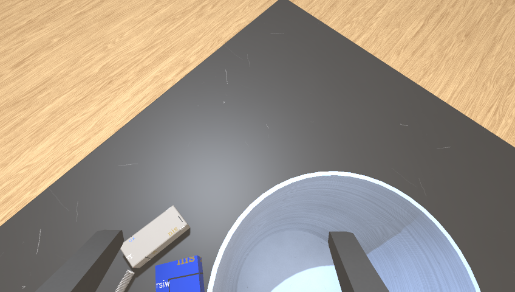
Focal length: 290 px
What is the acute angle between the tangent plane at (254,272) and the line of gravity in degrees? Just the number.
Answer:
90
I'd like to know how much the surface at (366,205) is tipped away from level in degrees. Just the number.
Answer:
87
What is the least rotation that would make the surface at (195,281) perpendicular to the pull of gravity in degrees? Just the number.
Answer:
42
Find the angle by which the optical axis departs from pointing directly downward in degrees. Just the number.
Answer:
24
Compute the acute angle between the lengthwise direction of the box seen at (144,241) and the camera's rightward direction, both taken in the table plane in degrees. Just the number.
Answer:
41
